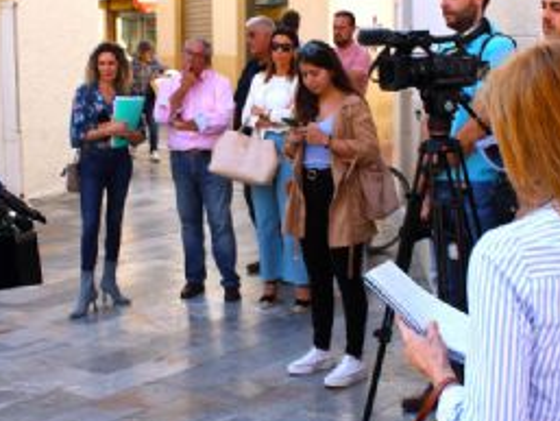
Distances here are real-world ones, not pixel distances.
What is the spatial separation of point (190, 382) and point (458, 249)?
2.02m

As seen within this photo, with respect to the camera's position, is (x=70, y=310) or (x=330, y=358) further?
(x=70, y=310)

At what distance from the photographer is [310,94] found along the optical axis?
6.17 meters

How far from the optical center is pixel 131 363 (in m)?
6.39

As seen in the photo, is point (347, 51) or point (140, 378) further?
point (347, 51)

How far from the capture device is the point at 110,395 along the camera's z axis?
5821mm

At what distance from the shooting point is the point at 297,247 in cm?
766

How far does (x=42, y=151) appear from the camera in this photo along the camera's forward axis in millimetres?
11988

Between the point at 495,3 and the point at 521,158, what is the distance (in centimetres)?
396

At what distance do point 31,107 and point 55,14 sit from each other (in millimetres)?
1005

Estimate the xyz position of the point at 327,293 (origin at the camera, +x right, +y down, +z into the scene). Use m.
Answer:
(0.24, 0.42, 6.02)

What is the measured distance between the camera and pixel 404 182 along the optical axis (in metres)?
8.87

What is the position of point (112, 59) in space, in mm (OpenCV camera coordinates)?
(-1102, -987, 7572)

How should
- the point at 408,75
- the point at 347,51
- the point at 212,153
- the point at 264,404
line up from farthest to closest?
the point at 347,51
the point at 212,153
the point at 264,404
the point at 408,75

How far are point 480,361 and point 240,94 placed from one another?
617 centimetres

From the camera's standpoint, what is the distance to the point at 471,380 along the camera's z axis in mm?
2005

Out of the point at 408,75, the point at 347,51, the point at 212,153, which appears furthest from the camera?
the point at 347,51

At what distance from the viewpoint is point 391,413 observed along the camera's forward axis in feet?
17.8

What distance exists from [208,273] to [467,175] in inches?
173

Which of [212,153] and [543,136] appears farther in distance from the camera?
[212,153]

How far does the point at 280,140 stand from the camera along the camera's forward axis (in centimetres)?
715

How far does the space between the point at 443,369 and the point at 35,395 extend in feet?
13.2

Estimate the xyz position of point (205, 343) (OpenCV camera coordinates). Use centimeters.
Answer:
(-43, 76, 674)
